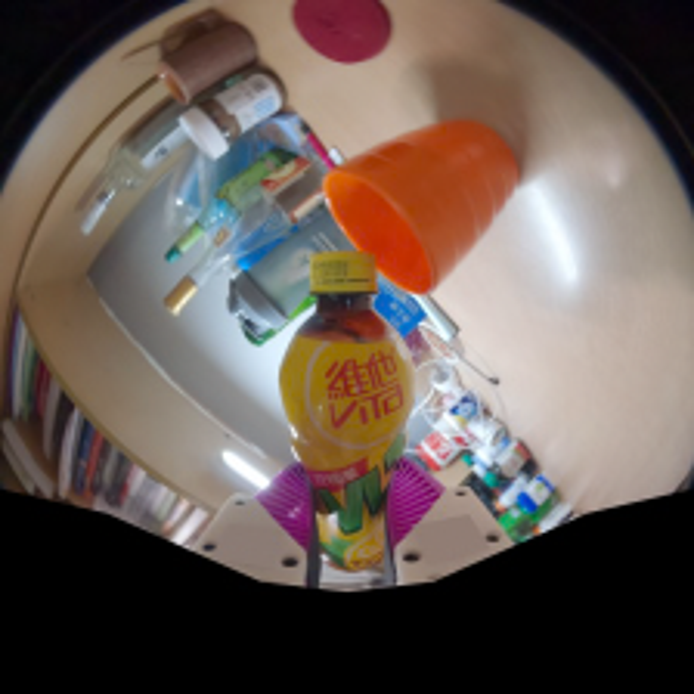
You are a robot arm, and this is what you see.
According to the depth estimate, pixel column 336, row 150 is 25 centimeters from the camera.
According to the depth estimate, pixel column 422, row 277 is 13 centimeters from the camera.
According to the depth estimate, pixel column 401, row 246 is 15 centimeters from the camera.
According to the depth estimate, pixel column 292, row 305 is 35 centimeters from the camera.
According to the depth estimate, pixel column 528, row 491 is 43 centimeters from the camera.
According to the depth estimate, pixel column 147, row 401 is 39 centimeters from the camera.
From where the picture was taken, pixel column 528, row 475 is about 49 centimeters away.
